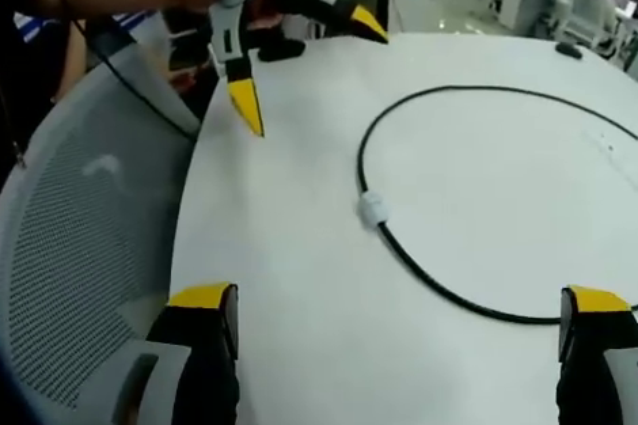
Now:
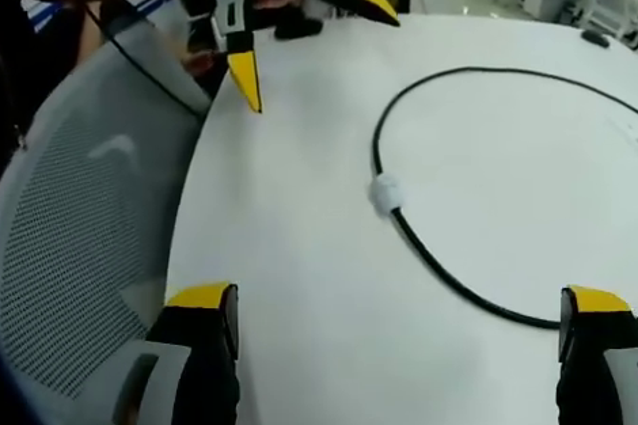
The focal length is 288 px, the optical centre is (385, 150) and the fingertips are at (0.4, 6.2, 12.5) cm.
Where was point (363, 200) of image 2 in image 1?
[351, 215]
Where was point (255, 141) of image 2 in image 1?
[249, 162]
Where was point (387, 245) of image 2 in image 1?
[374, 257]
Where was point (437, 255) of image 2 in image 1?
[421, 265]
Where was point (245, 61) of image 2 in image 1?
[244, 88]
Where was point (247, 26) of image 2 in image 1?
[244, 53]
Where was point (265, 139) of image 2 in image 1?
[257, 159]
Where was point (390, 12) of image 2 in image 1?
[379, 32]
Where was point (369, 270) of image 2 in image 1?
[360, 280]
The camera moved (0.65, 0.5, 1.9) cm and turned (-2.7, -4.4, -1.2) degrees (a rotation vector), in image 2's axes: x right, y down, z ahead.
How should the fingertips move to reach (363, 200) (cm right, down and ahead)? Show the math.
Match in image 1: (351, 215)
Lens distortion: too large to triangulate
Depth by eye ≈ 23.8 cm
Right of the camera = (x - centre x) · depth / focal length = (363 - 385) · 23.8 / 288 = -1.8 cm
Down from the camera = (y - centre y) · depth / focal length = (200 - 150) · 23.8 / 288 = 4.1 cm
From the fingertips = (right, down, depth) - fingertips = (-1.8, 4.1, 23.8) - (0.4, 6.2, 12.5) = (-2.2, -2.1, 11.3) cm
Is that point where the fingertips would close? no
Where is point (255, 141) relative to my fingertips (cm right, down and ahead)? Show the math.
Match in image 1: (249, 162)
Lens distortion: too large to triangulate
Depth by eye ≈ 28.7 cm
Right of the camera ≈ -14.0 cm
Down from the camera ≈ -0.9 cm
From the fingertips = (right, down, depth) - fingertips = (-14.0, -0.9, 28.7) - (0.4, 6.2, 12.5) = (-14.4, -7.1, 16.2) cm
Is that point where the fingertips would close? no
